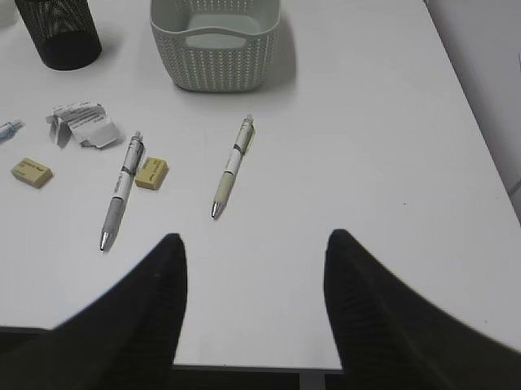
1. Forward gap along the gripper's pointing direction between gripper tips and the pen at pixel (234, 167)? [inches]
Ignoring sideways offset, the pen at pixel (234, 167) is ahead of the fingertips along the tool axis by 11.3in.
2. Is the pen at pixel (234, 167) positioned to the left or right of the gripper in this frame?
Aligning the TCP with the pen at pixel (234, 167) requires a shift to the left.
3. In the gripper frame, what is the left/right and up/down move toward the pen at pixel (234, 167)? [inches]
The in-plane displacement from the gripper axis to the pen at pixel (234, 167) amounts to 0.8in to the left and 3.5in down.
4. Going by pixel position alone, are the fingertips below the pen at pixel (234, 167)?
Yes.
